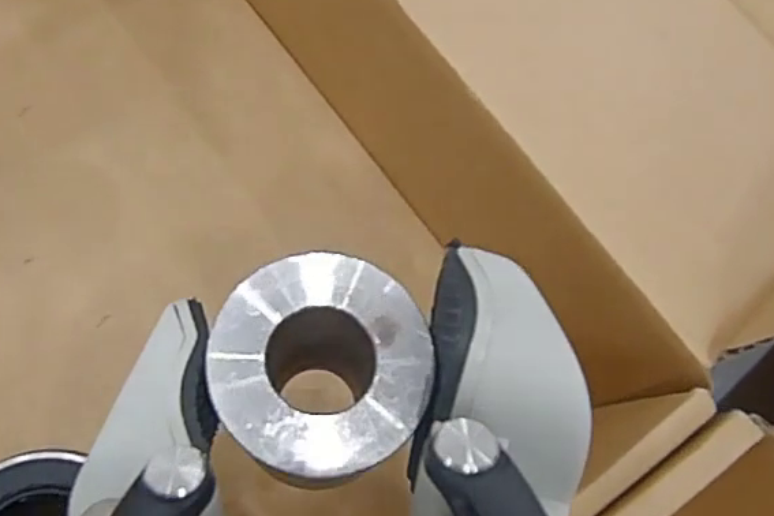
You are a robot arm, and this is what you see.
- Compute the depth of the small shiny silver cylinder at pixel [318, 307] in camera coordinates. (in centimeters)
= 11.4
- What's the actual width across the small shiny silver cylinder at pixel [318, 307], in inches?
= 1.5
